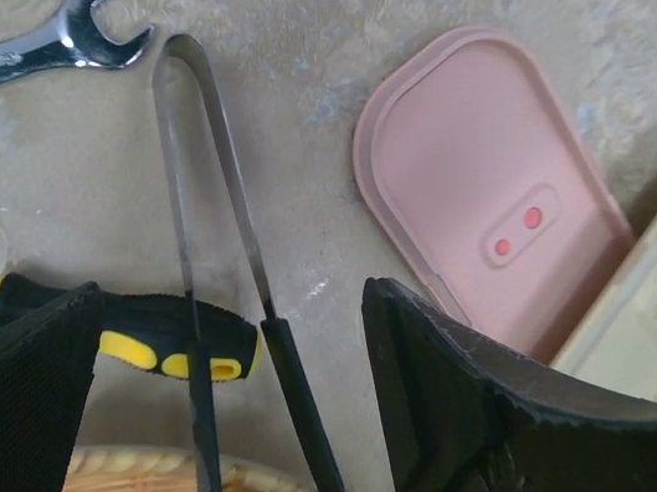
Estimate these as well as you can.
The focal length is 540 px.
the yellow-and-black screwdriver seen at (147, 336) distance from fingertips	6 centimeters
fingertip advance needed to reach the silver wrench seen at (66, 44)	9 centimeters
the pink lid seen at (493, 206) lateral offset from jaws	right by 11 centimeters
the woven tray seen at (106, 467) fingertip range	9 centimeters
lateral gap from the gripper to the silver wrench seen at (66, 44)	left by 7 centimeters
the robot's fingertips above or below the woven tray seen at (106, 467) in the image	above
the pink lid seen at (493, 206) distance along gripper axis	8 centimeters
